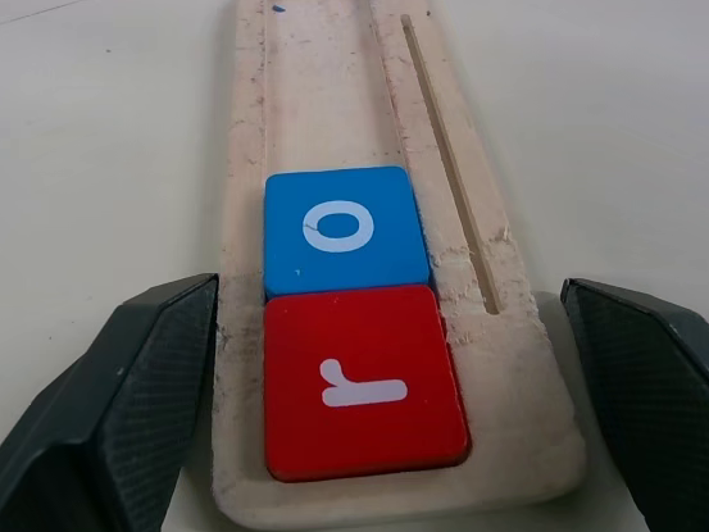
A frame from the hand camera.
Q: How far away from the viewer does the spot at [389, 41] sit? Reply in plain English.
A: 14.6 cm, roughly.
Q: What is the direct line distance between the spot at [466, 482] and the spot at [133, 349]? Reply in plain English.
A: Approximately 5.2 cm.
Q: I want to know how far the spot at [133, 349] is from the camera. Reply in plain English.
A: I'd estimate 6.6 cm.
Q: camera to the spot at [41, 335] distance pls
Reply in plain English.
A: About 10.6 cm.
Q: Please tell me the depth of the spot at [444, 349] as seen from the camera. Reply in plain English.
A: Around 8.4 cm.
